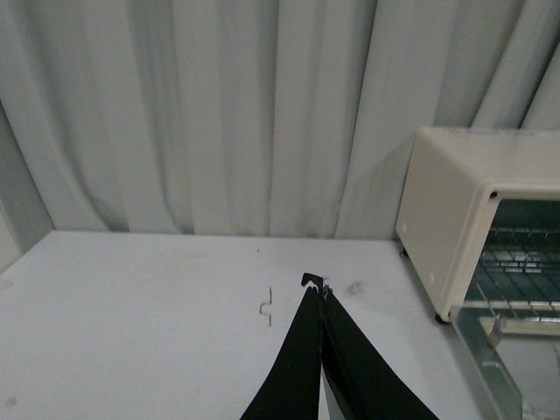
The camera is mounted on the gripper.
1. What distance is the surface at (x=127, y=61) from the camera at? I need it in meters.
Depth: 0.443 meters.
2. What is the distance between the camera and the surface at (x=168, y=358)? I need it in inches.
Depth: 15.3 inches.
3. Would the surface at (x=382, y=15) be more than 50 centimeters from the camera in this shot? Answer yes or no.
no
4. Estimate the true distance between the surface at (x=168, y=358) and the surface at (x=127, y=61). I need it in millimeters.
It's about 368 millimeters.
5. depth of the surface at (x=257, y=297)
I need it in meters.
Maybe 0.475 meters.
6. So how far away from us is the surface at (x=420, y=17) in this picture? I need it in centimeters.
Looks like 40.9 centimeters.
